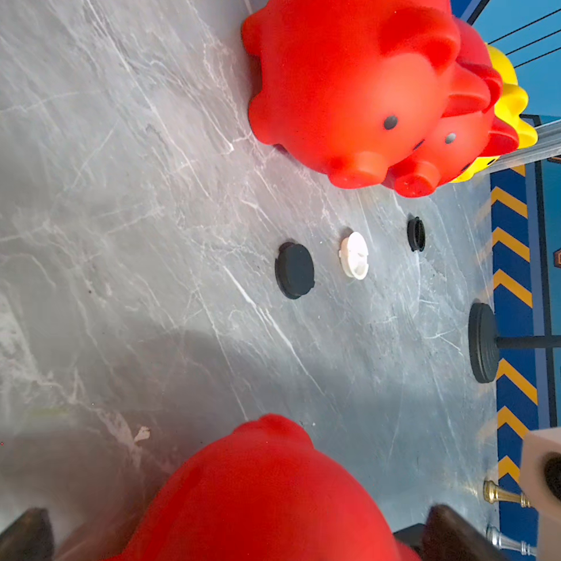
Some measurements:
Operator question: how far should I jog the arm left/right and up/down to center on the red piggy bank at 354,35?

Right by 2.1 inches; up by 4.4 inches.

Is the gripper going to be short of the red piggy bank at 354,35 even after moving 2 inches in the direction it points?

Yep.

